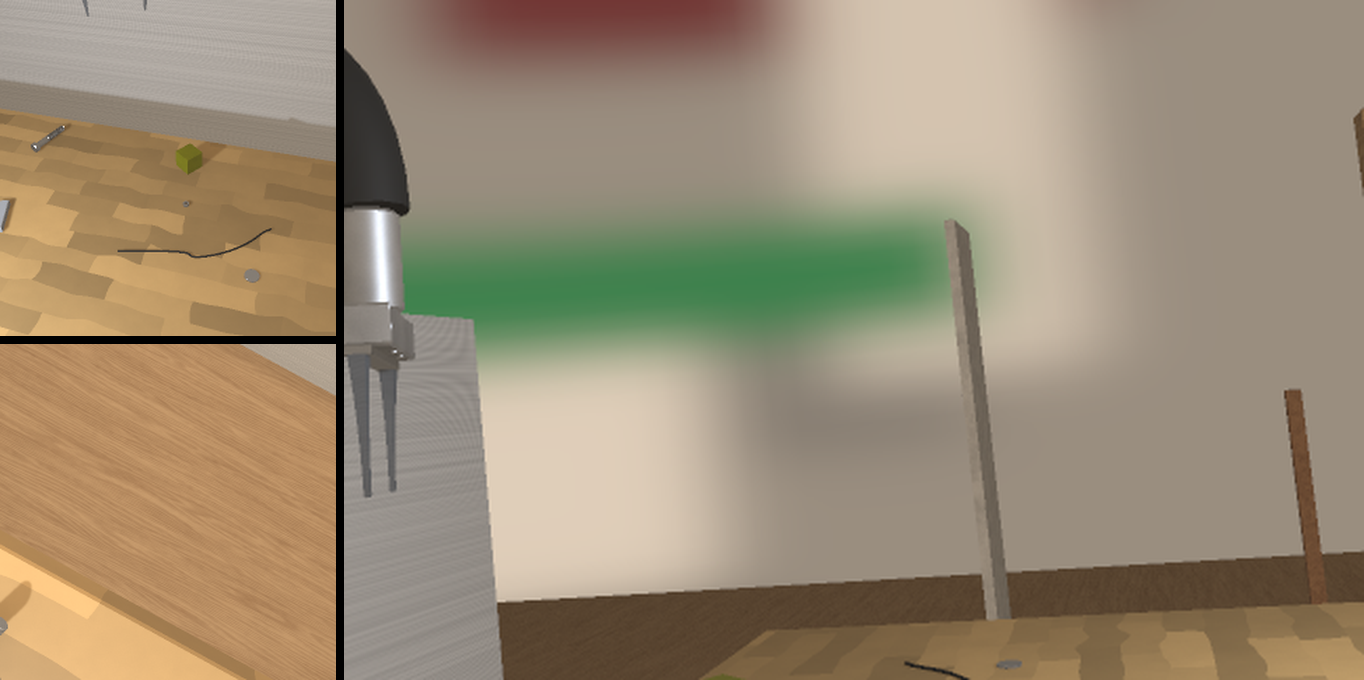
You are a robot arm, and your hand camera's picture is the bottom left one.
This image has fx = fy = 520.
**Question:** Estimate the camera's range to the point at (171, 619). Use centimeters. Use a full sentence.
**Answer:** In camera coordinates, the point at (171, 619) has a depth of 106.7 cm.

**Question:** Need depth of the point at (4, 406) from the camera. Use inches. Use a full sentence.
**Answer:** The camera sees the point at (4, 406) at a depth of 41.5 in.

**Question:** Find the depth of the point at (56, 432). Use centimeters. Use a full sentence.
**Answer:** From the viewpoint of this photo, the point at (56, 432) is 105.0 cm away.

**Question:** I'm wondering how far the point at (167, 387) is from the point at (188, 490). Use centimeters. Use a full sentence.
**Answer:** distance from the point at (188, 490) to the point at (167, 387) is roughly 20.8 cm

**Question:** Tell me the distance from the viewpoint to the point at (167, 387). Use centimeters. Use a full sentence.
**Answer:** The range from the camera to the point at (167, 387) is 101.6 cm.

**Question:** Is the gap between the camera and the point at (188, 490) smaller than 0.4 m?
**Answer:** nope

